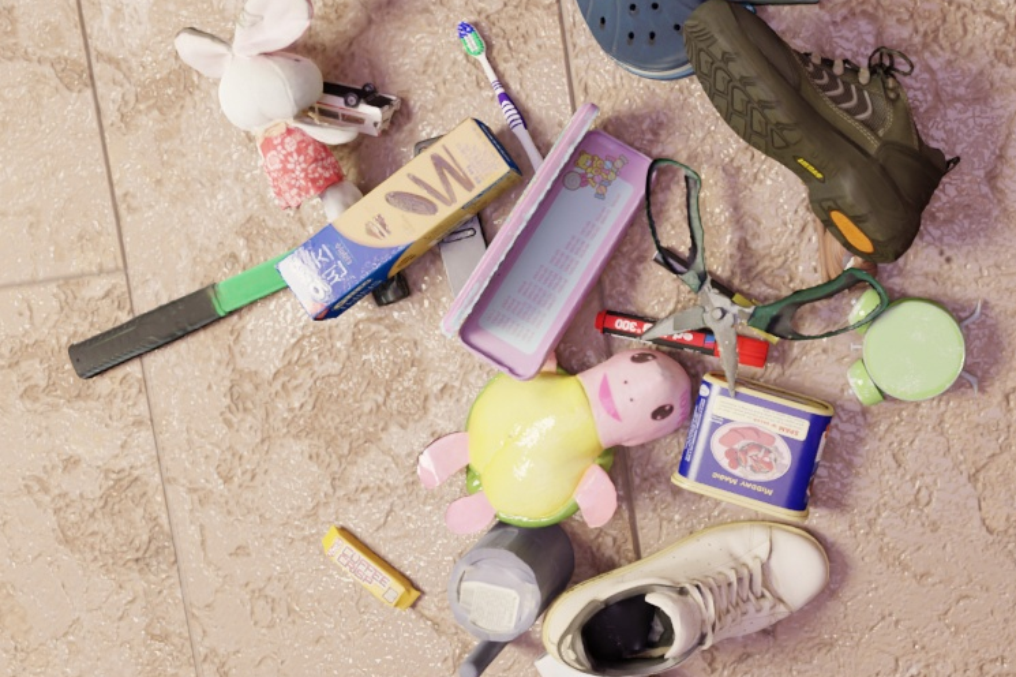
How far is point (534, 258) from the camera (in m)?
0.935
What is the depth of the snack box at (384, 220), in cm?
102.3
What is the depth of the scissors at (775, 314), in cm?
98.8
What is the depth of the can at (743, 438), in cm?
102.1
